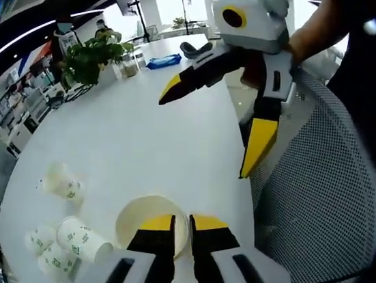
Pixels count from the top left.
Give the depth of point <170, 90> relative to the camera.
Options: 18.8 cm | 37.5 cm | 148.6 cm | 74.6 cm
18.8 cm
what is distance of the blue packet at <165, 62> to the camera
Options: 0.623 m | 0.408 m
0.623 m
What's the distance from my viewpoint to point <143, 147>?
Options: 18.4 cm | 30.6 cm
30.6 cm
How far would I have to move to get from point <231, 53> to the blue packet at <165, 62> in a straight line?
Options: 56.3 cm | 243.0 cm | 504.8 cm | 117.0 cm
56.3 cm
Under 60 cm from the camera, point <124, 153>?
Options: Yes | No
Yes
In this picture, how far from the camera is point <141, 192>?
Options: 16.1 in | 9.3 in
9.3 in
